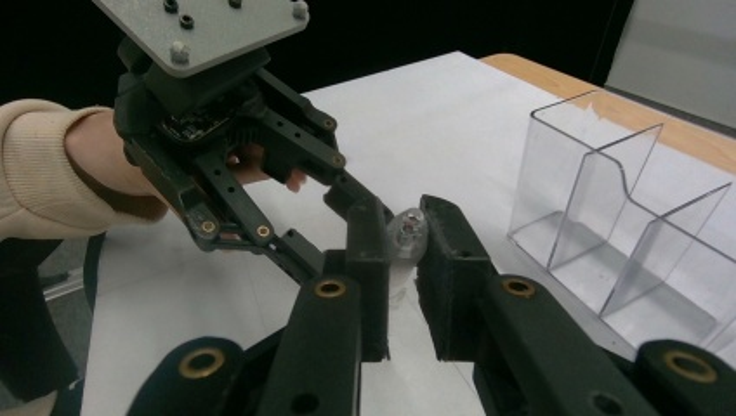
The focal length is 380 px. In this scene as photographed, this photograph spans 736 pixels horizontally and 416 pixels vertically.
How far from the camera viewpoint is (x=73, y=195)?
21.8 cm

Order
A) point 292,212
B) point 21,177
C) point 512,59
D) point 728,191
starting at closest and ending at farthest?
point 728,191
point 21,177
point 292,212
point 512,59

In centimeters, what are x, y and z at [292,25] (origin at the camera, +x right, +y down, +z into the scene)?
(-3.1, -7.6, 15.7)

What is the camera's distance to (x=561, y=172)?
0.21 m

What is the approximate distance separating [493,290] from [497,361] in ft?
0.04

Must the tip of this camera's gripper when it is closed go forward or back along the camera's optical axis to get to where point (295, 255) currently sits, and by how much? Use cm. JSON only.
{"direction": "forward", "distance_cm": 5.1}

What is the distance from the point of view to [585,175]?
196 mm

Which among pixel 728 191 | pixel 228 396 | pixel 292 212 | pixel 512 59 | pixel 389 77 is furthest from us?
pixel 512 59

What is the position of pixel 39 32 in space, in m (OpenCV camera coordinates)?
(-0.621, -0.332, 0.710)

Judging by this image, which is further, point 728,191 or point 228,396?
point 728,191

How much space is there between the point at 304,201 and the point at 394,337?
0.512 feet

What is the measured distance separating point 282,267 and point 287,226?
5.53 inches

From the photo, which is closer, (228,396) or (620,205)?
(228,396)

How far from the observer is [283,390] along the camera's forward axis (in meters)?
0.05

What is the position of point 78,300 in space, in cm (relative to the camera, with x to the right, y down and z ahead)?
(-88.0, 28.6, 114.2)

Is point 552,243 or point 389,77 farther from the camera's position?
point 389,77

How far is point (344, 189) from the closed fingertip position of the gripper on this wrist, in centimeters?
7.8

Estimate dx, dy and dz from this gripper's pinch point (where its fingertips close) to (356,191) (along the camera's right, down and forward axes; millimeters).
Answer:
(-14, -14, 76)

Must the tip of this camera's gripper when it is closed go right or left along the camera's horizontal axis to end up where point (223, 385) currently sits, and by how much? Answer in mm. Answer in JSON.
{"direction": "left", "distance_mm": 28}

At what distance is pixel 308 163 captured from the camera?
0.20 metres

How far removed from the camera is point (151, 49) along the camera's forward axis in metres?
0.13

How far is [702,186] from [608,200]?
0.06m

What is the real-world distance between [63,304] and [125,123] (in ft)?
4.36

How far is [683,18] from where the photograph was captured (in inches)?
53.34

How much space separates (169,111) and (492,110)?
0.36 m

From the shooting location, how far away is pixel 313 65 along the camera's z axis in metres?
0.98

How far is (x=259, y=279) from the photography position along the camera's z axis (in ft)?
0.90
